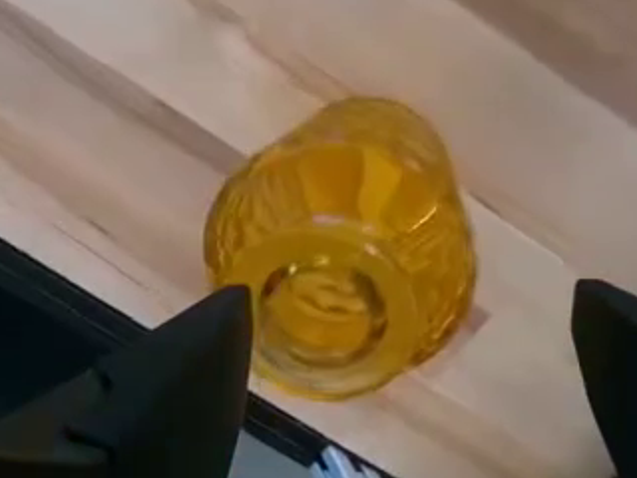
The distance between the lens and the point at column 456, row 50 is 0.210 metres.
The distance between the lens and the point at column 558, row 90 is 0.209 metres.
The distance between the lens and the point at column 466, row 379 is 0.265 metres.
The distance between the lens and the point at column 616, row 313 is 0.088 metres.
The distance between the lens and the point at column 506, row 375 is 0.261 metres.
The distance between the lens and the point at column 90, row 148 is 0.254 metres.
